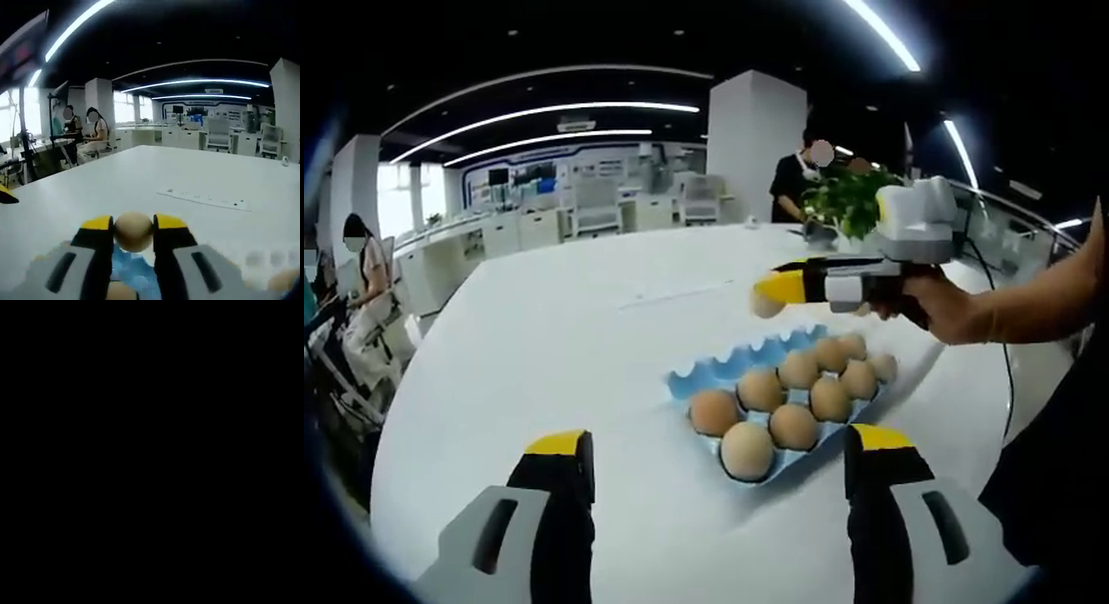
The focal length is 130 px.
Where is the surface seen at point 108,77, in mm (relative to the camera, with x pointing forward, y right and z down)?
(3966, -1389, -2581)

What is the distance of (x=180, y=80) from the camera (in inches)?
171.94

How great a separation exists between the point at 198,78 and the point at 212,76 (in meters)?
0.519

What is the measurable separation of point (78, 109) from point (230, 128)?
4.901m

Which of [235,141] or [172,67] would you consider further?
[172,67]

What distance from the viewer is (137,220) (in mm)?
96

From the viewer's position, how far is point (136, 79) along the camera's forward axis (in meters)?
4.551

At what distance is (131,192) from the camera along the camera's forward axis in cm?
37.2

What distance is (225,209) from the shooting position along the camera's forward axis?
266 millimetres

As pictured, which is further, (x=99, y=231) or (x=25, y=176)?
(x=25, y=176)

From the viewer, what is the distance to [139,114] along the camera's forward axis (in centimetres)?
590.1

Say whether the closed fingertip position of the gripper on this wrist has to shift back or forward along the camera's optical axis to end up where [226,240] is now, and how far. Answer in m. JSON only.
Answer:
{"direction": "forward", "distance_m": 0.048}

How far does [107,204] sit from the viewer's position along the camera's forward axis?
309 millimetres

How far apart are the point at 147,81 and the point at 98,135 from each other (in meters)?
3.839

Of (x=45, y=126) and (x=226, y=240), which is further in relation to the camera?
(x=45, y=126)

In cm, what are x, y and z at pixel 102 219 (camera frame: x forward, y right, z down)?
(8.5, -3.5, 5.4)

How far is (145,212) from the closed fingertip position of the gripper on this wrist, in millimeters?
181

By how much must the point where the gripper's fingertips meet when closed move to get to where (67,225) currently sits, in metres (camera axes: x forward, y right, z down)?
(0.083, -0.170, 0.107)

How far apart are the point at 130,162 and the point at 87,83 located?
14.720ft

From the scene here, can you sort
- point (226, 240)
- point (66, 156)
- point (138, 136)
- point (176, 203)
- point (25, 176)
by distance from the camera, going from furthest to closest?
point (138, 136), point (66, 156), point (25, 176), point (176, 203), point (226, 240)

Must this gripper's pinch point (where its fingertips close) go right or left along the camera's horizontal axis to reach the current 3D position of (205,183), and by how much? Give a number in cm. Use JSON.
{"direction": "right", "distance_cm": 19.7}

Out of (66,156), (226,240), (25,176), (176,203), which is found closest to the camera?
(226,240)

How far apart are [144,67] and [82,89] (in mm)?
2655

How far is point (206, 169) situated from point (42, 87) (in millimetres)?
5154

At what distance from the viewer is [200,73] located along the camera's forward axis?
3.748 meters

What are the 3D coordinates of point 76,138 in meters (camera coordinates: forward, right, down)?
(2.101, -1.318, -0.221)

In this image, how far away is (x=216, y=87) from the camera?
5106mm
